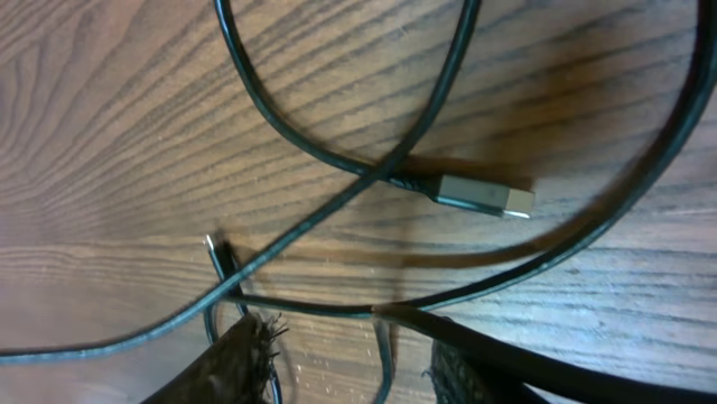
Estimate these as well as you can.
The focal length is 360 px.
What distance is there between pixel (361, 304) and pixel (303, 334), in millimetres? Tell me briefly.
Roughly 48 millimeters.
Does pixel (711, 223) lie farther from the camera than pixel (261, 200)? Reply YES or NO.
NO.
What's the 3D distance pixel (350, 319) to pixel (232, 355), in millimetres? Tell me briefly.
Looks like 108 millimeters.
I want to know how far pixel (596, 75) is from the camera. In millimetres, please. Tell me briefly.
The camera is 95 millimeters from pixel (596, 75).
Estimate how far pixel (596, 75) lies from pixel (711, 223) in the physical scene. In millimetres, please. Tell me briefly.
That's roughly 50 millimeters.
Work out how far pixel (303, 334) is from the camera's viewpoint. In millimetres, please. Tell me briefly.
Depth: 193 millimeters.
